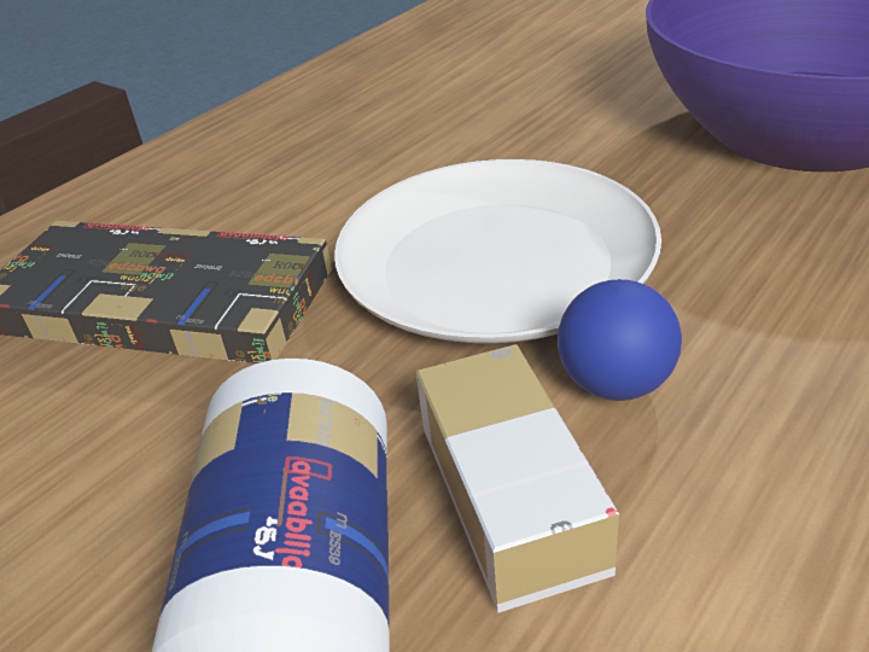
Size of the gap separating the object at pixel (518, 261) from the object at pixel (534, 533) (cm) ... 2
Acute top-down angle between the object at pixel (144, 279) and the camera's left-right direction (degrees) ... 15
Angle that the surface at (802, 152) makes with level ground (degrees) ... 50
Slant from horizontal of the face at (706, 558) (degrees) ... 0
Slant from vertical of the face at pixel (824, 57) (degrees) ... 42
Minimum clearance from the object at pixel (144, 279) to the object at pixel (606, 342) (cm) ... 11
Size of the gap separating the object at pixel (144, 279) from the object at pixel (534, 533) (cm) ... 7
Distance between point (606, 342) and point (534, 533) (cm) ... 8
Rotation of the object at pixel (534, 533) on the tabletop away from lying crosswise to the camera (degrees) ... 74
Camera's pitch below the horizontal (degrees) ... 38
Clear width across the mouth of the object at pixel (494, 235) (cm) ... 14
